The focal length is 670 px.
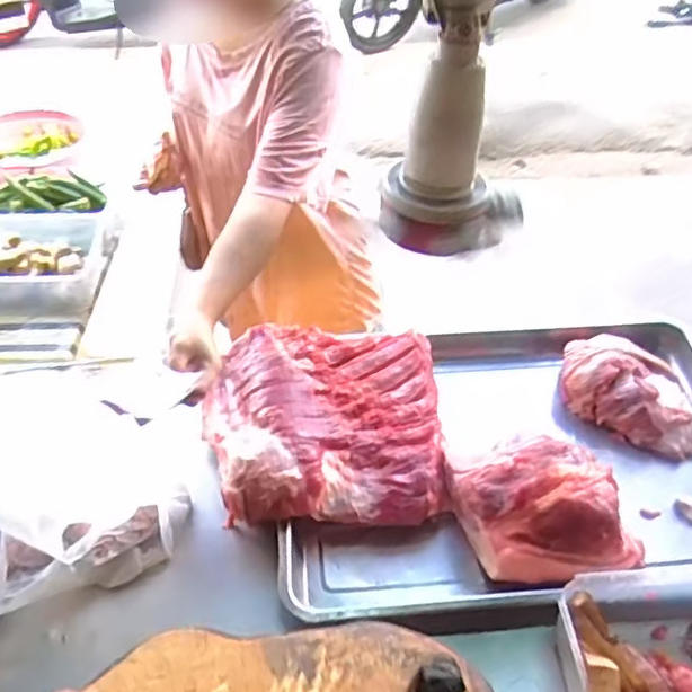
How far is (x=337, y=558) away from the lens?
2.451 ft

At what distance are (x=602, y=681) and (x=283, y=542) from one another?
328 mm

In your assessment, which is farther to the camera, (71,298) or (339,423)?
(71,298)

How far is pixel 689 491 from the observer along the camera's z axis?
0.811 meters

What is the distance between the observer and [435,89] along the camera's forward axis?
17.49 inches

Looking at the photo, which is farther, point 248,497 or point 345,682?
point 248,497

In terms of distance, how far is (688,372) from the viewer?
0.920m

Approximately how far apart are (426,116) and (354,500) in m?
0.444

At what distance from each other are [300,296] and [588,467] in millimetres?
570

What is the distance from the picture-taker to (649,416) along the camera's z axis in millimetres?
847

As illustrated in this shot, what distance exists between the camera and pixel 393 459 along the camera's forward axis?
30.45 inches

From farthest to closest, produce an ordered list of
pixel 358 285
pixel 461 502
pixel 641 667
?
pixel 358 285 → pixel 461 502 → pixel 641 667

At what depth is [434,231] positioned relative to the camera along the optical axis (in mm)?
480

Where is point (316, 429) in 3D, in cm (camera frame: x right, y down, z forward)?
(-3.4, 9.6, 76.9)

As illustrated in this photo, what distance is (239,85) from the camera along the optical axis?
0.909 m

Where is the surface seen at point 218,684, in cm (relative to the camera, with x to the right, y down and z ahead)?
(-10.8, 28.5, 56.7)

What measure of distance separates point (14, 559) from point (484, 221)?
0.594m

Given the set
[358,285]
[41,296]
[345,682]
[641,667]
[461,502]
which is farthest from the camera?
[358,285]

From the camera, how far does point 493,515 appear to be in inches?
28.51

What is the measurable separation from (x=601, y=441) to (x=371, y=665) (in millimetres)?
442

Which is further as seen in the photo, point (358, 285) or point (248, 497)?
point (358, 285)

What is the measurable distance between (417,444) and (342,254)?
1.427 feet

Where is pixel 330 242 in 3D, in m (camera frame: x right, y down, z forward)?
(-0.025, -0.169, 1.106)
